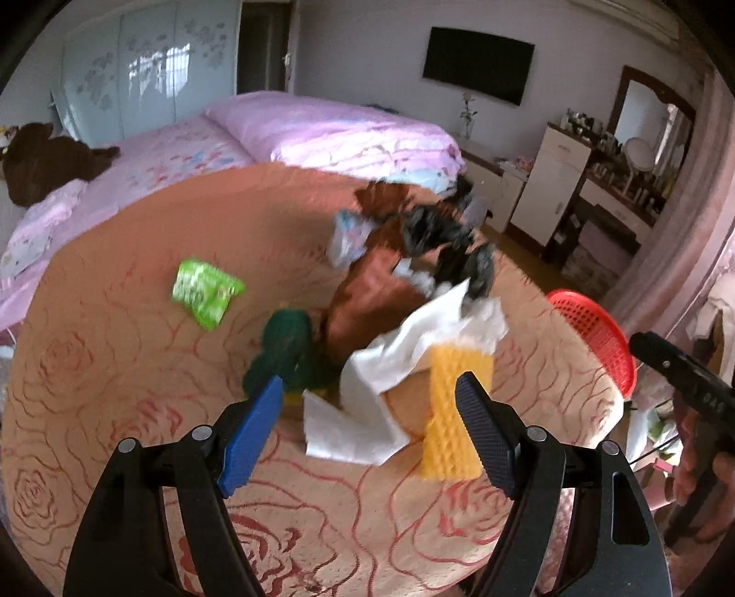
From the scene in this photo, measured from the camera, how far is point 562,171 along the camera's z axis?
1108 mm

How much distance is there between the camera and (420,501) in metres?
0.131

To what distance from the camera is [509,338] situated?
228 mm

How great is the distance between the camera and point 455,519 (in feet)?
0.404

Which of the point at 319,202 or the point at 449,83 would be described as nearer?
the point at 319,202

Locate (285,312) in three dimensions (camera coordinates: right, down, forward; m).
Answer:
(-0.050, 0.004, 0.168)

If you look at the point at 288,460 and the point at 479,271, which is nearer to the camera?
the point at 288,460

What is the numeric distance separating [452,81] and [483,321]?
2.295 metres

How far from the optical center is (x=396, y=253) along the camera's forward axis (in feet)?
0.577

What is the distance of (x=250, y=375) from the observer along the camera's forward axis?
0.474ft

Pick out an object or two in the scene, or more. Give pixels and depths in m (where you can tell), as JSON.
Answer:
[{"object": "green wrapper", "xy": [204, 286], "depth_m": 0.191}, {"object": "orange rose-patterned cloth", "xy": [115, 367]}, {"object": "dark green scrubber", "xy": [287, 351], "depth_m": 0.151}, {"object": "yellow sponge", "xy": [453, 413]}, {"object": "white tissue", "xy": [413, 362], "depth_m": 0.142}]

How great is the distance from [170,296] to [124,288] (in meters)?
0.062

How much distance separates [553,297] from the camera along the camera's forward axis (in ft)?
1.192

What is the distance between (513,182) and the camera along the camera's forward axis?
1374 millimetres

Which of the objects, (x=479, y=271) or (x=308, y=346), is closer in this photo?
(x=308, y=346)

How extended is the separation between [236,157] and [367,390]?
0.957 meters

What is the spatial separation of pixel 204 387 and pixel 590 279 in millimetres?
1785

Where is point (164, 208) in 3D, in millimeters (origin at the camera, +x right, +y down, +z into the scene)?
(-283, -136, 304)
